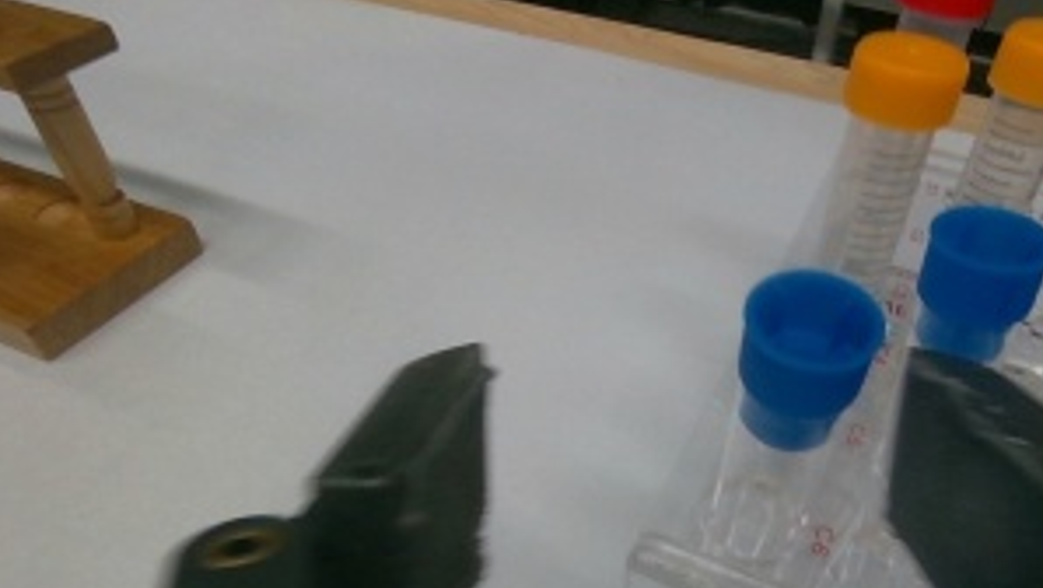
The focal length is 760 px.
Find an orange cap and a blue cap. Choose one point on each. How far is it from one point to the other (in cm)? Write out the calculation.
Orange cap: at (908, 71), depth: about 13.4 cm
Blue cap: at (813, 320), depth: about 9.3 cm
Offset across the image: about 5.4 cm
Depth offset = 13.4 - 9.3 = 4.1 cm
Distance = sqrt(offset across the image^2 + depth offset^2) = sqrt(5.4^2 + 4.1^2) = 6.8 cm
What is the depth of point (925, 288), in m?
0.099
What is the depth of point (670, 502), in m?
0.211
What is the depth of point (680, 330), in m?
0.263
